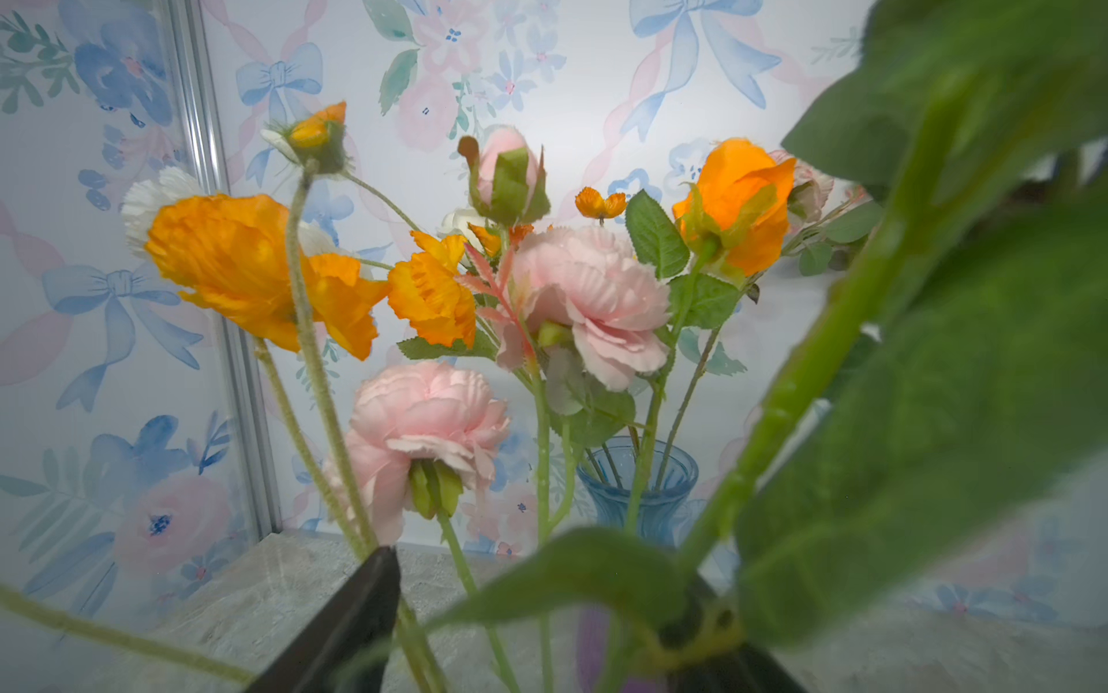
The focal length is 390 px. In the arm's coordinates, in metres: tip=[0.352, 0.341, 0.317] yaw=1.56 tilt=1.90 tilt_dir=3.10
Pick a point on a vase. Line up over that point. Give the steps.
Vase: pixel (609, 496)
Going straight down, the gripper lands at: (520, 567)
Gap right in the image ≈ 0.063 m
Gap up in the image ≈ 0.195 m
Image right, in the arm's axes = (cos(yaw), sin(yaw)) = (cos(1.56), sin(1.56)) = (0.011, 1.000)
Image up, in the arm's axes = (-sin(yaw), cos(yaw)) = (-1.000, 0.011)
Move = gap right * image right + gap up * image up = 0.063 * (0.011, 1.000) + 0.195 * (-1.000, 0.011) = (-0.194, 0.065) m
New position = tip + move = (0.352, 0.341) + (-0.194, 0.065) = (0.158, 0.406) m
Length of the move = sqrt((-0.194)^2 + 0.065^2) = 0.205 m
Lined up before moving (within 0.02 m)? 0.205 >= 0.02, so no
